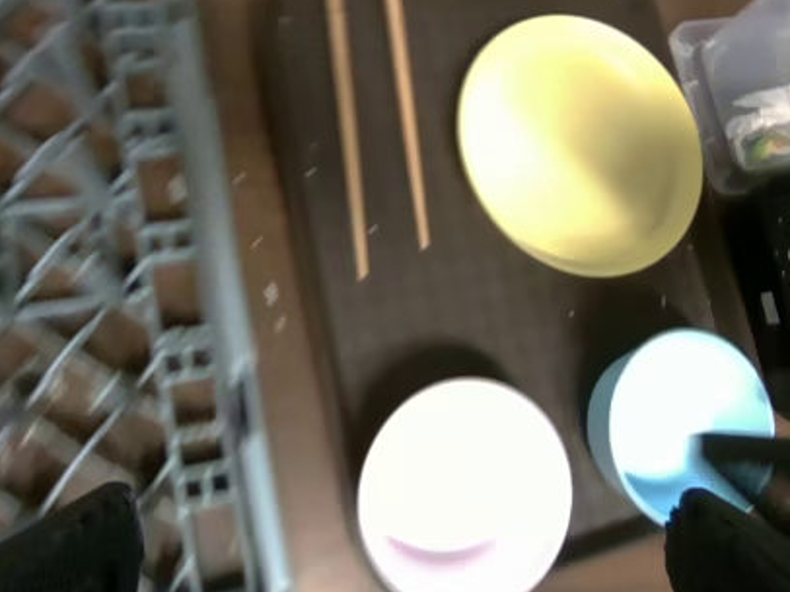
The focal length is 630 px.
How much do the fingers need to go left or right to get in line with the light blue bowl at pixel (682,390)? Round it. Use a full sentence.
With respect to the gripper tips, the lateral displacement of the light blue bowl at pixel (682,390) is 0.19 m right.
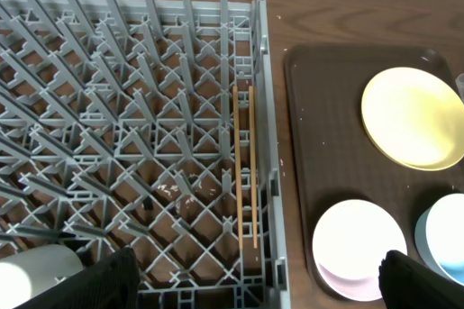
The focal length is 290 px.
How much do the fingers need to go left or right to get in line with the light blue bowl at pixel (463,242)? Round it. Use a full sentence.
With respect to the gripper tips, the lateral displacement of the light blue bowl at pixel (463,242) is 0.29 m right.
